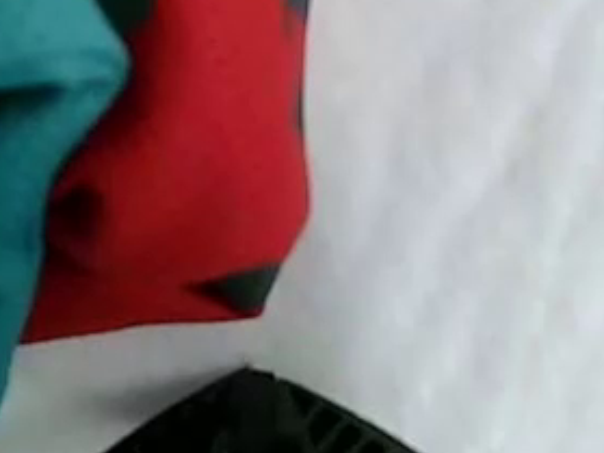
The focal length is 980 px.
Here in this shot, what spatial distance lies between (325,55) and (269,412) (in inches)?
1.65

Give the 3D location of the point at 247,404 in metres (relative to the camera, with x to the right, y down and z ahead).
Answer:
(-0.006, 0.021, 0.117)

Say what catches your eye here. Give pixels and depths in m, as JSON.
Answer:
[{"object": "red shirt", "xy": [191, 27], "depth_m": 0.090}]

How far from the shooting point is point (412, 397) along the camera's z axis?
12.0 centimetres

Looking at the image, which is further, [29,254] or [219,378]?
[219,378]

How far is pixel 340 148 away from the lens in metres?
0.113

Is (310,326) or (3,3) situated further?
(310,326)

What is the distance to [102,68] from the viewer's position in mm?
87

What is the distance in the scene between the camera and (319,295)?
4.63 inches

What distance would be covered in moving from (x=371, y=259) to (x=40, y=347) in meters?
0.043

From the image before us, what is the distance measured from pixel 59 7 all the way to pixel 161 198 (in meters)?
0.020

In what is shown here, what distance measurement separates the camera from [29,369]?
12.3 centimetres

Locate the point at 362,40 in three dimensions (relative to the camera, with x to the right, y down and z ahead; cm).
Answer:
(0.7, -2.1, 10.9)

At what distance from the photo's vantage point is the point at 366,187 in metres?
0.114

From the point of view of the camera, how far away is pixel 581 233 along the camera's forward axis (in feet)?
0.373

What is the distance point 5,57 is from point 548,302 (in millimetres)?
68

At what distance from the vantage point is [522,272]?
11.5 centimetres

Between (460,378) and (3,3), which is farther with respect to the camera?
(460,378)
